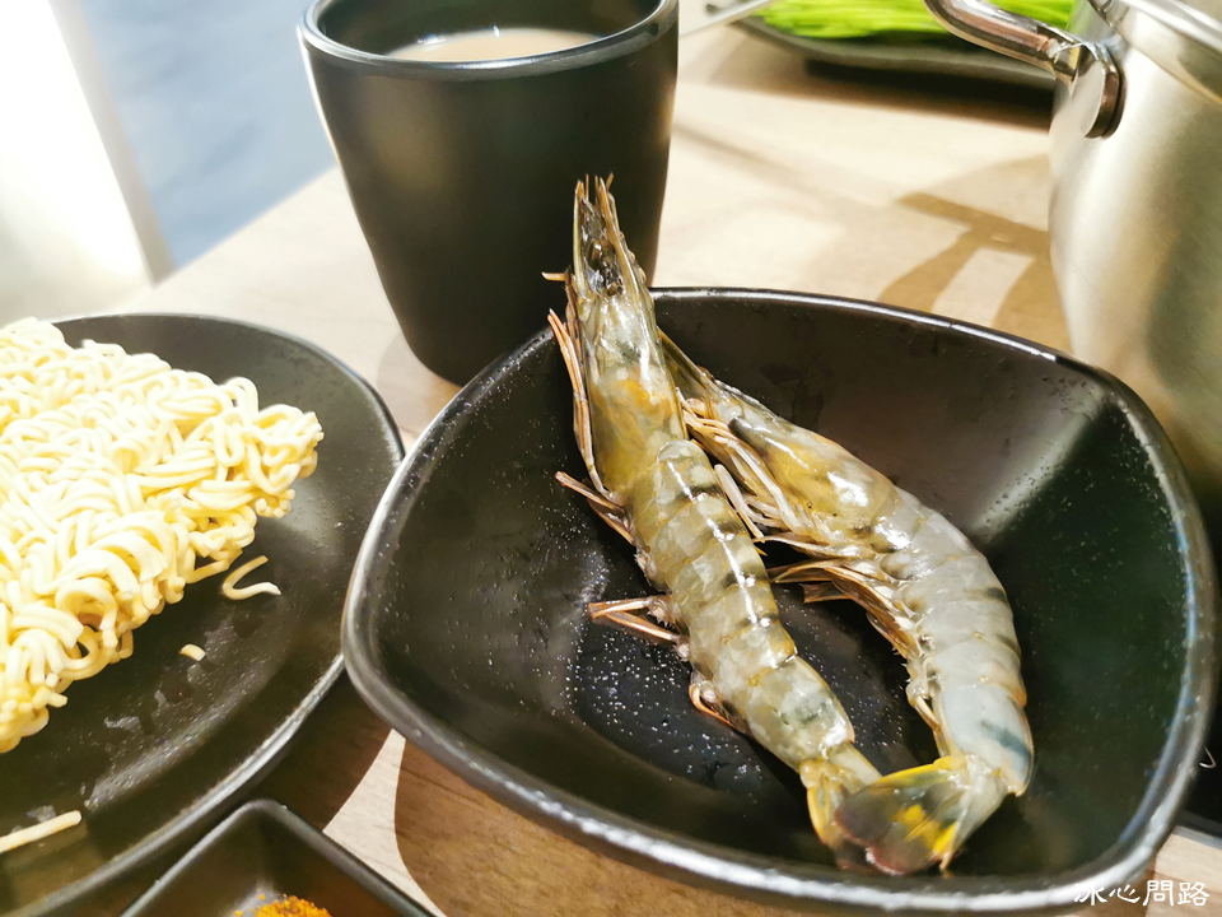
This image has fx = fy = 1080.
Of the two, the black ceramic plate at (906,55) and the shrimp tail at (920,813), the one nearest the camera is the shrimp tail.
The camera sees the milky beverage in cup at a depth of 22.1 cm.
